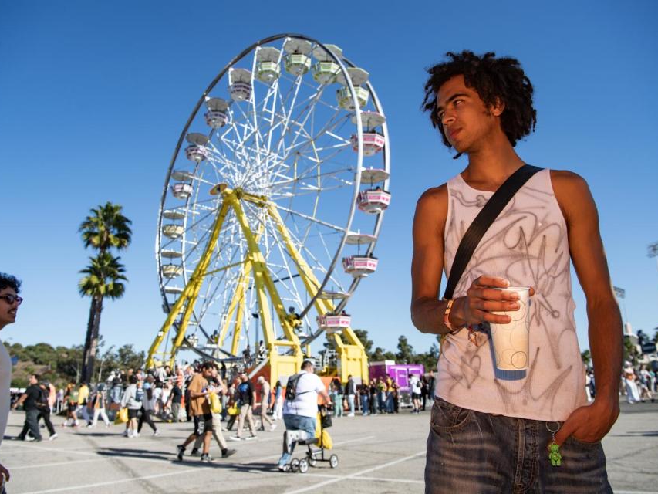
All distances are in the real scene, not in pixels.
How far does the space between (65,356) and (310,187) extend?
214ft

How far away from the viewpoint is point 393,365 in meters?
34.0

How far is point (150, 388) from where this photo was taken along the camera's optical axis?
1679 cm

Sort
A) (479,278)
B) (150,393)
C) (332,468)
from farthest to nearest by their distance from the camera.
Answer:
1. (150,393)
2. (332,468)
3. (479,278)

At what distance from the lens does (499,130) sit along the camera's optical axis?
6.89ft

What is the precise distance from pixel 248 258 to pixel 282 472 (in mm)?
23713

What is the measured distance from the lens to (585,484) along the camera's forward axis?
5.32 feet

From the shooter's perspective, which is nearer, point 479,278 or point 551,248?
point 479,278

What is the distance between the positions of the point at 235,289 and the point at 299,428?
26084mm

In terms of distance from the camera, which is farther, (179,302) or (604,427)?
(179,302)

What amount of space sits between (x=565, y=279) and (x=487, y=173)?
1.53 feet

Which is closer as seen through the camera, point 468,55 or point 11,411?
point 468,55

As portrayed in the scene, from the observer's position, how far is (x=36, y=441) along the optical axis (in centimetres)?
1422

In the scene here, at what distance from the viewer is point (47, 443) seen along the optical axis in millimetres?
13676

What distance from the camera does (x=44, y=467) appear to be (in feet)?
29.3

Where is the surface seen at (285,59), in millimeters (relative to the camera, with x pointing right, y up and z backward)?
(-2308, 9809, -28742)

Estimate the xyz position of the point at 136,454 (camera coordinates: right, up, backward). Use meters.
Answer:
(-3.77, -4.05, -10.70)

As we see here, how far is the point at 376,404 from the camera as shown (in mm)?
25947

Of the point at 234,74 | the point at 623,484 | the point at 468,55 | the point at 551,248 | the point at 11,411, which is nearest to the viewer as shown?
the point at 551,248

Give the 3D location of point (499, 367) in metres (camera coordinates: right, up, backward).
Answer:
(0.47, -0.33, -1.53)

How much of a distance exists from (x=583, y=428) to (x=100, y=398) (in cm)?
2471

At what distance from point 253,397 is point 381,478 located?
31.5 feet

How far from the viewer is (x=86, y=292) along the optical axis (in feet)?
110
